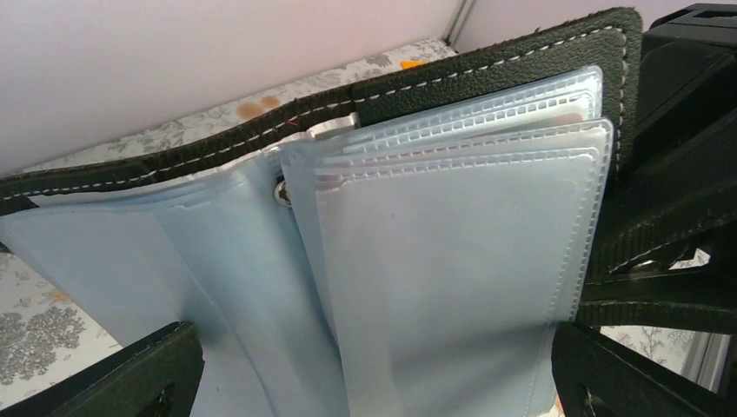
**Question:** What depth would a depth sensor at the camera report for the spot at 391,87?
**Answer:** 7.0 centimetres.

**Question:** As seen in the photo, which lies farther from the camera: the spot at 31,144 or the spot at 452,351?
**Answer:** The spot at 31,144.

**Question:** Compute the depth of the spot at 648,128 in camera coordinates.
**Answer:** 9.1 centimetres.

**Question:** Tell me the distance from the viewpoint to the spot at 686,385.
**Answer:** 6.3 centimetres.

